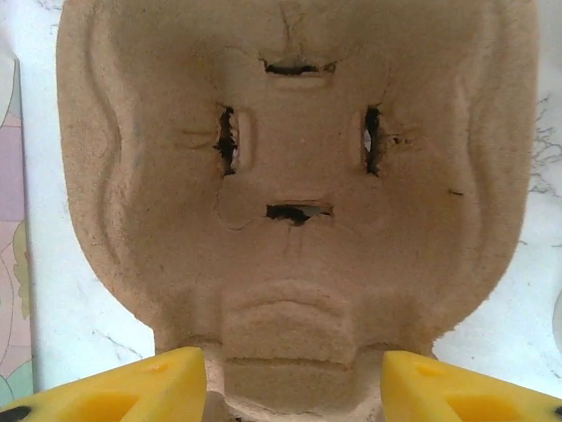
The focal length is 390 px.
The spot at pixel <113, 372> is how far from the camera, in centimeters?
7.8 cm
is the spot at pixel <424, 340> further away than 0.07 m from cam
Yes
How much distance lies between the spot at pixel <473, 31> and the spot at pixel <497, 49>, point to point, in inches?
0.3 in
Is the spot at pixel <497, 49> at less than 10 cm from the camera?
Yes
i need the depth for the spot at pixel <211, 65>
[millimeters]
117 mm
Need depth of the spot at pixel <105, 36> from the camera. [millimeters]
88 mm
